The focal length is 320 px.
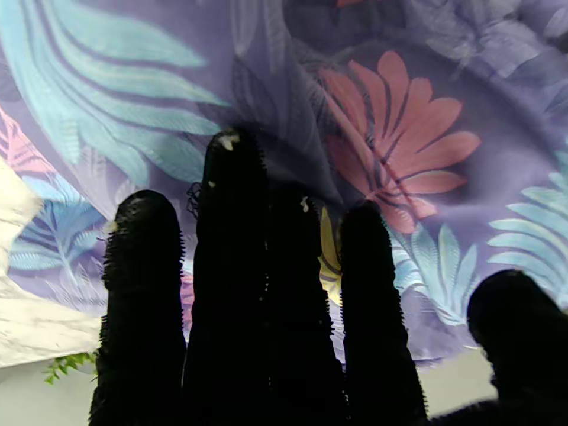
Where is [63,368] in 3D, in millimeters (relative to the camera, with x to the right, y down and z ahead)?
(-348, 246, 521)

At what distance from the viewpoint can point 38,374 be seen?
0.506 m

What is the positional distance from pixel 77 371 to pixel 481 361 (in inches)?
27.39

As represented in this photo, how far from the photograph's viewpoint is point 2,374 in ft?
1.615

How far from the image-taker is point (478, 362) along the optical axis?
573mm

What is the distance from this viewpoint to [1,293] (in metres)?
0.296

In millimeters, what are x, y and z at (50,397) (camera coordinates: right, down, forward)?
(-350, 277, 494)

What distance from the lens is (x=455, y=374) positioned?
557 mm

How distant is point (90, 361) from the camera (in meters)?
0.538

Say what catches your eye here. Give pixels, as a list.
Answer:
- pillowcase (508, 178)

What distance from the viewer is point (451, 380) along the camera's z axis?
0.550 m

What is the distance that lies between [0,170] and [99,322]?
0.246 meters

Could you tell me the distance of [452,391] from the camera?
0.540 metres
